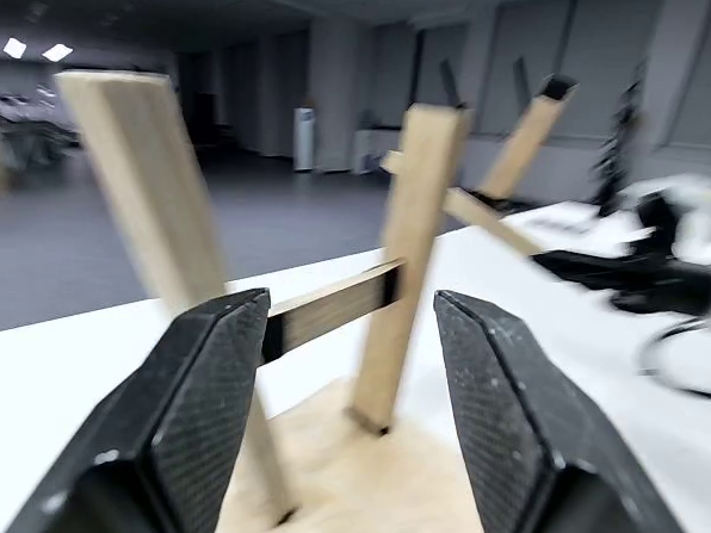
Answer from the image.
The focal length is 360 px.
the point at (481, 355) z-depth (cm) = 6.9
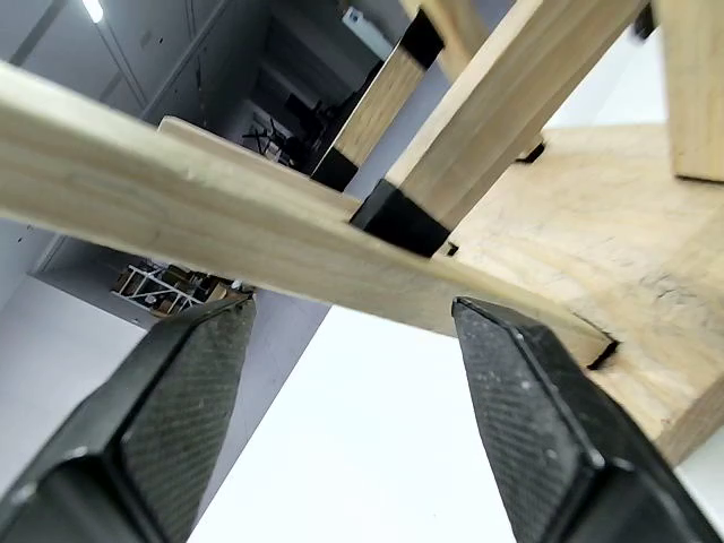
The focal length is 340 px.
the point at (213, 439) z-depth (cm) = 7.5
